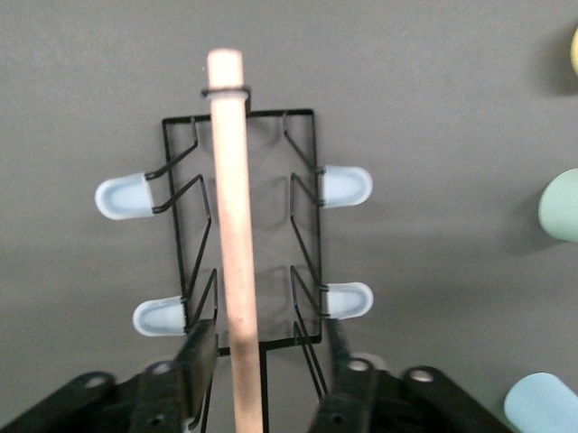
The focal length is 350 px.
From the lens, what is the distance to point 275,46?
301 mm

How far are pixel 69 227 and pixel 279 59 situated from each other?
24.0 cm

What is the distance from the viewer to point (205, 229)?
0.33m

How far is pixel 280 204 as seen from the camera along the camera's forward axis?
33.0 centimetres

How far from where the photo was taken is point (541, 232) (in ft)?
1.20

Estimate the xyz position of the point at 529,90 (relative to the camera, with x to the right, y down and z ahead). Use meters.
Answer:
(0.229, -0.125, 0.334)

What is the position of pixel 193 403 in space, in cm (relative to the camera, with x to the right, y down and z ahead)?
(-3.5, 6.6, 12.4)

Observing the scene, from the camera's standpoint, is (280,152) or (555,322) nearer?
(280,152)

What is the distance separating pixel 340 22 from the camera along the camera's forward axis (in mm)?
302

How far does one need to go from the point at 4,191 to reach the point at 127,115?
0.13 meters

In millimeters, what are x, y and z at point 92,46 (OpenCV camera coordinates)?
(-164, -143, 285)

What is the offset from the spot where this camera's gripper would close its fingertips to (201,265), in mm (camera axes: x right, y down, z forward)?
(-75, -19, 169)

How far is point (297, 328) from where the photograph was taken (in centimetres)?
35.5

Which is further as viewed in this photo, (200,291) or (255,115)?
(200,291)

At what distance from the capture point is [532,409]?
1.224 feet

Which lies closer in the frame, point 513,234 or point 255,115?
point 255,115

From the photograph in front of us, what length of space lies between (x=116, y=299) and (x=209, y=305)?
0.09 metres

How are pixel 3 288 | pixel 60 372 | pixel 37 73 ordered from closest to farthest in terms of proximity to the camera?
pixel 37 73, pixel 3 288, pixel 60 372

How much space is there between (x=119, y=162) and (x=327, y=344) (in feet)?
0.88

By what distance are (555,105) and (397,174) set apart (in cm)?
17.1

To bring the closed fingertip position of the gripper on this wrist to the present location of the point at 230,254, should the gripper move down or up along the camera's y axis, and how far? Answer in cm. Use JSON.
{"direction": "up", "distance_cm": 4.7}

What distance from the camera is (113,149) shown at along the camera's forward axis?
0.30 meters

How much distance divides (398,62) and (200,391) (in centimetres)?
30.6

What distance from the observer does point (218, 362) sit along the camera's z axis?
352 mm

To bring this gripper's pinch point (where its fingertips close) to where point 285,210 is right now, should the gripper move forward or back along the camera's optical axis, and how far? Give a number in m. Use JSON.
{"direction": "forward", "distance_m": 0.167}

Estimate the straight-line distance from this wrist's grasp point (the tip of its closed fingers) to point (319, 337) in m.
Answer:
0.21

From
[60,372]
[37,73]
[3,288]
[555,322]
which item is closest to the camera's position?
[37,73]
